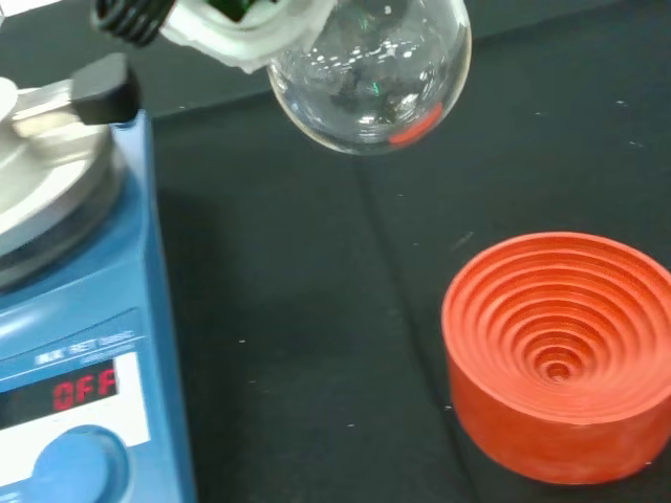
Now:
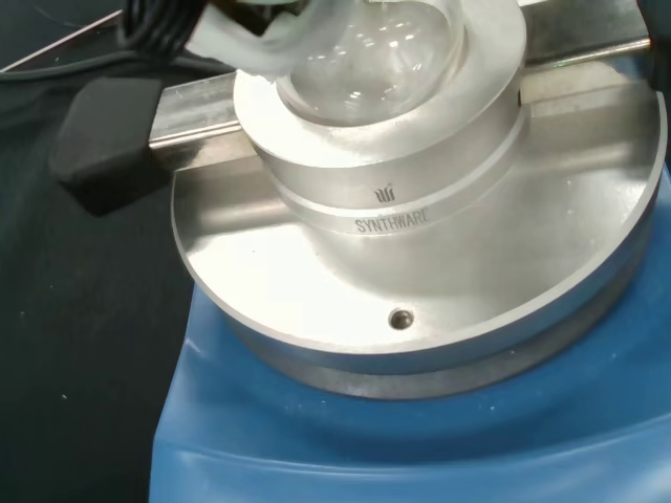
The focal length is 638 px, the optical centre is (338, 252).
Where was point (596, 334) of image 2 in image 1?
[86, 251]
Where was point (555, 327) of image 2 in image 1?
[45, 240]
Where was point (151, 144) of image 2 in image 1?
out of view
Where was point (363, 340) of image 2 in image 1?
out of view
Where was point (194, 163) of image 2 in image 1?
out of view
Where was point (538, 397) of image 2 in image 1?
[48, 283]
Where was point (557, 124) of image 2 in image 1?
[55, 146]
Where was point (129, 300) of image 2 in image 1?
out of view
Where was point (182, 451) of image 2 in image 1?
out of view
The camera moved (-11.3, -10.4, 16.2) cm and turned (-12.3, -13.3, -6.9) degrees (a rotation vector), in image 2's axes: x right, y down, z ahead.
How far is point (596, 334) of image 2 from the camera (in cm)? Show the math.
Match in image 1: (86, 251)
Lens distortion: small
Without the rotation = (86, 251) rotated by (12.3, 13.3, 6.9) degrees = (251, 95)
Disparity in x = 251 - 596 = -345 px
Pixels from centre = 251 - 338 = -87 px
Depth = (focal length * move right - pixels from centre * move ahead) / disparity = (638 * (-11.3) - (-87) * 16.2) / (-345) = (-7209.4 - (-1409.4)) / (-345) = -5800 / (-345) = 16.8 cm
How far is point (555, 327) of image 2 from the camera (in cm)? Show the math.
Match in image 1: (45, 240)
Lens distortion: small
Without the rotation = (45, 240) rotated by (12.3, 13.3, 6.9) degrees = (215, 81)
Disparity in x = 215 - 555 = -340 px
Pixels from centre = 215 - 338 = -123 px
Depth = (focal length * move right - pixels from centre * move ahead) / disparity = (638 * (-11.3) - (-123) * 16.2) / (-340) = (-7209.4 - (-1992.6)) / (-340) = -5216.8 / (-340) = 15.3 cm
